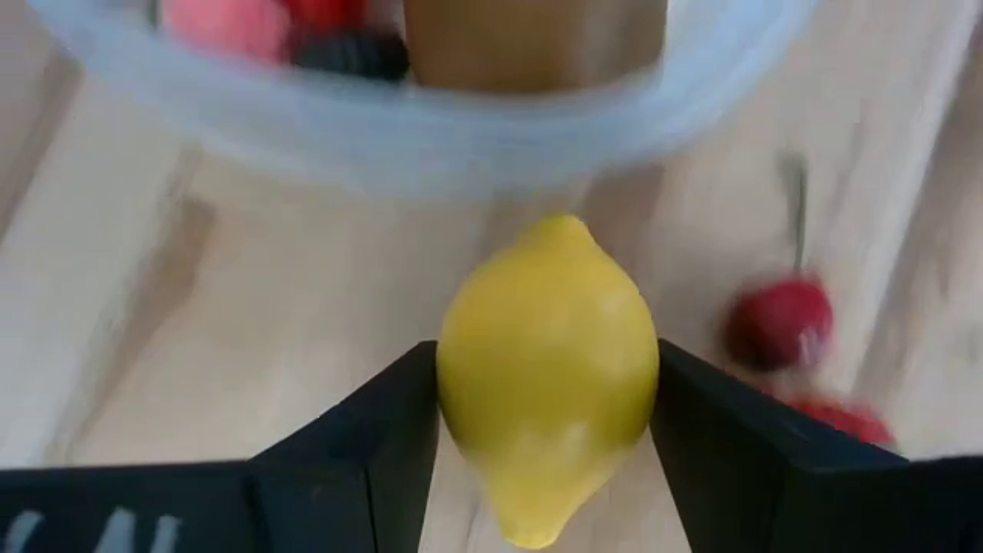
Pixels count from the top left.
Input: How far does the camera sit from the yellow lemon?
A: 56 mm
B: 80 mm
Output: B: 80 mm
Input: Test: the yellow lemon width greater than 20 mm?
A: Yes
B: No
Output: A: Yes
